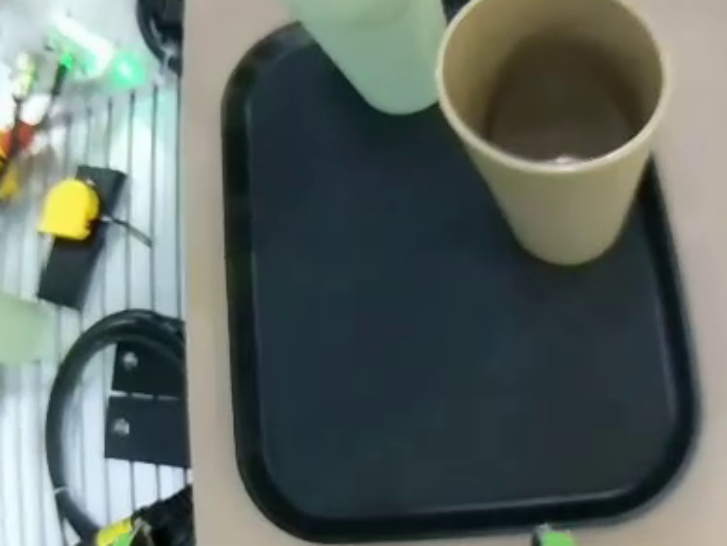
Work out how far the surface at (92, 158) is from the camera's viewpoint. Reply in plain English. Answer: The surface at (92, 158) sits about 68.5 cm away.
How much distance separates the camera from the surface at (427, 505)? Reply in plain English. Answer: It's roughly 35.7 cm from the lens.
the surface at (30, 114) further from lens than the surface at (542, 105) Answer: yes
I want to know how far the surface at (318, 242) is from the camera. Reply in plain English. Answer: Close to 41.8 cm.
What's the depth to the surface at (21, 238)? Reply in plain English. Answer: Estimated at 69.3 cm.
how far away is the surface at (139, 326) from the camera in this shot
Reply in plain English. Answer: Depth: 60.3 cm.
how far the surface at (30, 114) from the surface at (92, 158)
Reply in plain English. Answer: Best guess: 9.3 cm.
